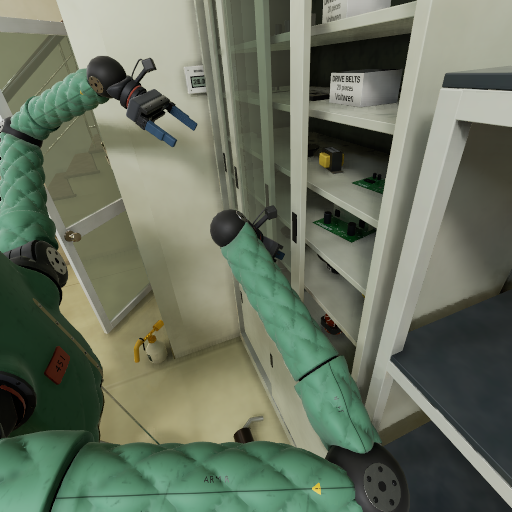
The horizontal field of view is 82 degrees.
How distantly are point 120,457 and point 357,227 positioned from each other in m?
0.73

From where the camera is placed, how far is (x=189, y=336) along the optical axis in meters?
1.78

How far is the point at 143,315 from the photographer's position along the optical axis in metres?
2.17

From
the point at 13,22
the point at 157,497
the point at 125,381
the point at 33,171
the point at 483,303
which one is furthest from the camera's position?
the point at 125,381

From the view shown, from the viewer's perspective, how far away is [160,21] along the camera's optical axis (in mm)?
1020

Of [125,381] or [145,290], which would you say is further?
[145,290]

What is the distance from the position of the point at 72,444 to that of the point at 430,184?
0.51 meters

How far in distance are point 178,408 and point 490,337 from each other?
4.905 ft

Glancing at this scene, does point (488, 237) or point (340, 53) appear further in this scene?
point (340, 53)

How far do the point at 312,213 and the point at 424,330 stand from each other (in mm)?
523

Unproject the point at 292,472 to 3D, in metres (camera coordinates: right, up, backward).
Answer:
(0.046, -0.275, -0.377)

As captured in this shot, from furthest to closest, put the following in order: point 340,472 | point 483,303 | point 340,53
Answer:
point 340,53 > point 483,303 > point 340,472

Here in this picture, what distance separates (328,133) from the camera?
3.656ft

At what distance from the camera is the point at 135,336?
200.0cm

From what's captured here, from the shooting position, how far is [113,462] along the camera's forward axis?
0.36m

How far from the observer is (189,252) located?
1.50 meters

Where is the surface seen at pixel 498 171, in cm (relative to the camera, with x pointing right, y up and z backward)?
(38.1, 13.3, -46.5)

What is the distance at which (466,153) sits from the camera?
41.9 centimetres

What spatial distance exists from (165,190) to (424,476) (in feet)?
4.19

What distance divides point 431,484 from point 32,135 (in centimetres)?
143.5

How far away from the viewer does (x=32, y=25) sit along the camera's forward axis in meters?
1.35

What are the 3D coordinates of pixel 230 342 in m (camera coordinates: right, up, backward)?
(-0.164, -0.555, -1.902)

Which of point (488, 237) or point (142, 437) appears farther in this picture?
point (142, 437)
